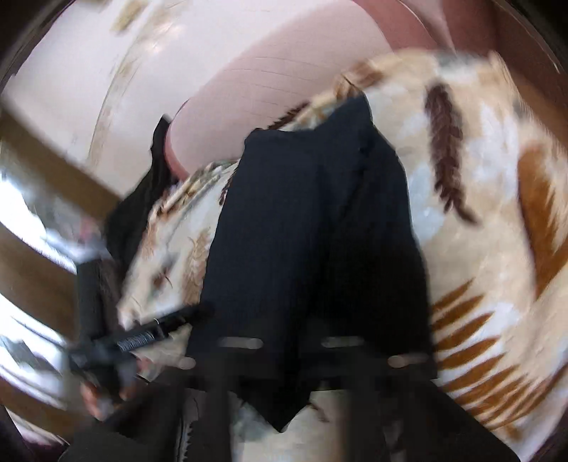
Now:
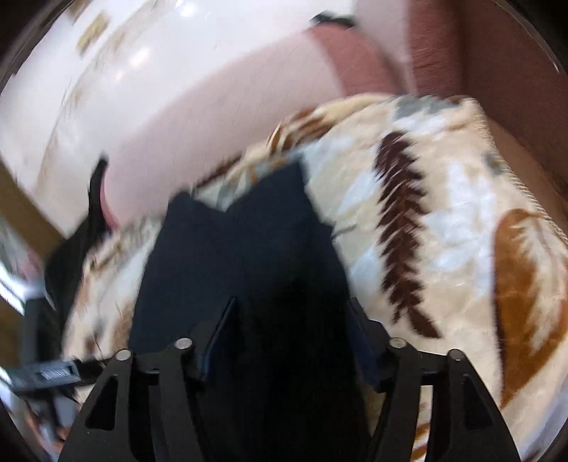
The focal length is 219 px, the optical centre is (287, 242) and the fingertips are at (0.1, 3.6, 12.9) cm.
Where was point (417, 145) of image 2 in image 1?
[457, 90]
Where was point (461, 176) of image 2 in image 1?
[492, 114]
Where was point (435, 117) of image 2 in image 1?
[469, 68]
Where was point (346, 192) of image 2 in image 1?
[402, 126]
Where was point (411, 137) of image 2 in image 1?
[452, 84]
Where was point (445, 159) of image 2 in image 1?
[479, 101]
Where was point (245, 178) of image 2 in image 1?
[316, 118]
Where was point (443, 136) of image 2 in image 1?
[477, 84]
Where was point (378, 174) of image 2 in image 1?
[426, 112]
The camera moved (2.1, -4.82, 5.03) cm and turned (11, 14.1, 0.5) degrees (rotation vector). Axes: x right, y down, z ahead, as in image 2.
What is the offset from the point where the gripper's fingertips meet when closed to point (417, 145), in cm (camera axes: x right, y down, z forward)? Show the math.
Match in image 1: (457, 90)
Lens distortion: too large to triangulate
Depth ≈ 17.9 cm
Right of the camera ≈ 13.3 cm
Down from the camera ≈ -9.9 cm
Offset = (right, down, depth) - fingertips = (13.3, -9.9, 17.9) - (0.1, 3.6, 12.9) = (13.2, -13.5, 5.0) cm
Between the fingers? no
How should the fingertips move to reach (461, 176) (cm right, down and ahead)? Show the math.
Match in image 1: (492, 114)
Lens distortion: too large to triangulate
Depth ≈ 14.5 cm
Right of the camera ≈ 15.8 cm
Down from the camera ≈ -6.0 cm
Offset = (right, down, depth) - fingertips = (15.8, -6.0, 14.5) - (0.1, 3.6, 12.9) = (15.7, -9.6, 1.6) cm
Between the fingers? no
